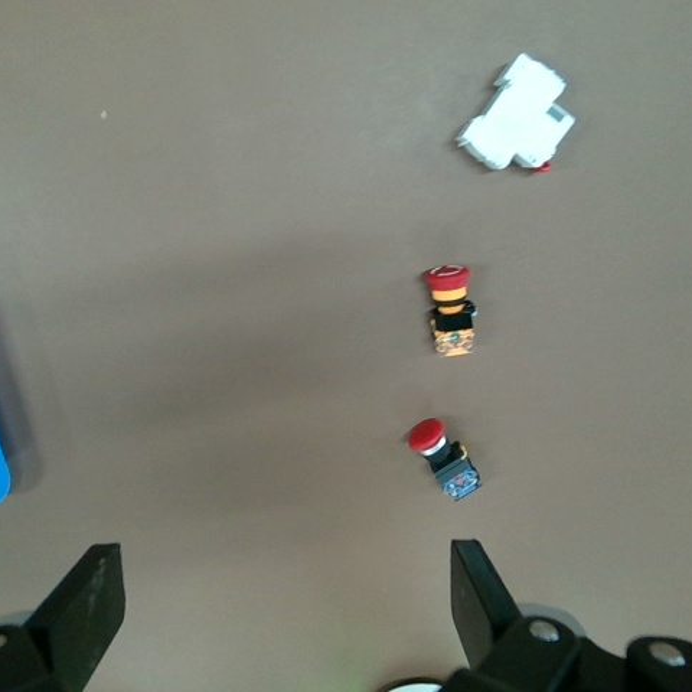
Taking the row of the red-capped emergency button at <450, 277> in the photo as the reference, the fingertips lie below it.
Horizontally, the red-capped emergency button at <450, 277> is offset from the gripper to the right.
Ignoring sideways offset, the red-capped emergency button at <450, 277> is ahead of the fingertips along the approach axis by 32.7cm.
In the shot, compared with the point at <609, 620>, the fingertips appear higher.
